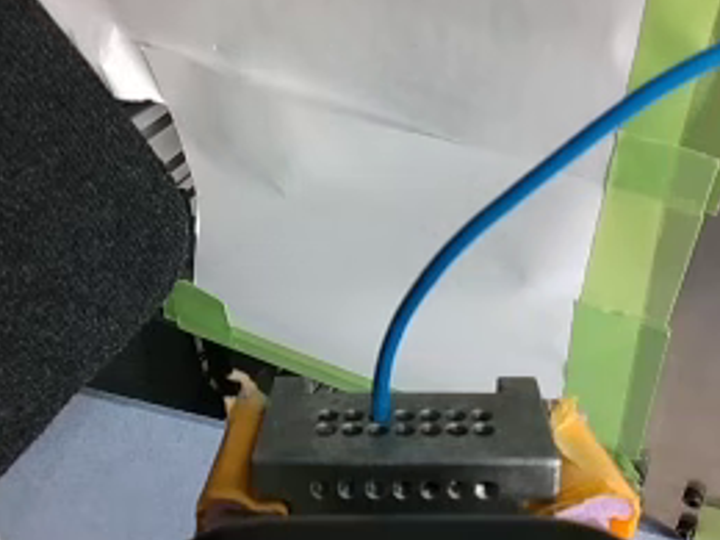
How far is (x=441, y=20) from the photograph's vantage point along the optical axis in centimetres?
33.5

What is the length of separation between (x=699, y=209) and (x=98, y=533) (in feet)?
1.788

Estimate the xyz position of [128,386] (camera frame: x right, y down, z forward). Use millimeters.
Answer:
(-231, 117, 838)

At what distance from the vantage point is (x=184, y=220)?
531 millimetres

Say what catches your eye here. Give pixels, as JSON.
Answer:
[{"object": "black block", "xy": [408, 441]}]

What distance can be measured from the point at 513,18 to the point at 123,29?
247 millimetres

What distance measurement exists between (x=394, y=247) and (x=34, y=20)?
0.235 m

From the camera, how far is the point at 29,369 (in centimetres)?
46.0

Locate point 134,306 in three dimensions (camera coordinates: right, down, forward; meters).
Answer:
(-0.136, 0.022, 0.506)

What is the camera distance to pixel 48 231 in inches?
18.44

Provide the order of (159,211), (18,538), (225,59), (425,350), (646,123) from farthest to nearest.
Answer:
1. (18,538)
2. (159,211)
3. (425,350)
4. (225,59)
5. (646,123)

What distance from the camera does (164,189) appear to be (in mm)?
521

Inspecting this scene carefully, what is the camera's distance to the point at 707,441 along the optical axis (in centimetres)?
39.6

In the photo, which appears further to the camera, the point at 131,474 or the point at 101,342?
the point at 131,474

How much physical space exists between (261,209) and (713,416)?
26.8 centimetres

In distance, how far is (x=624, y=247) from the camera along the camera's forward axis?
34.9 cm

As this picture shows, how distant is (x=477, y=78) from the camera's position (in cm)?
34.1

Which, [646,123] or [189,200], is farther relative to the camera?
[189,200]
